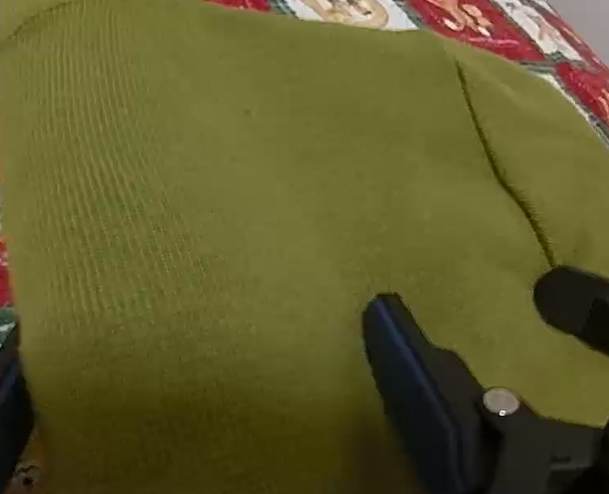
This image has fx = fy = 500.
| point [19, 374] depth | 7.9 cm |
| point [590, 224] z distance from camera | 15.4 cm |
| point [19, 374] ↔ point [303, 340] distance | 5.7 cm |
| more remote of point [451, 246] and point [237, 337] | point [451, 246] |
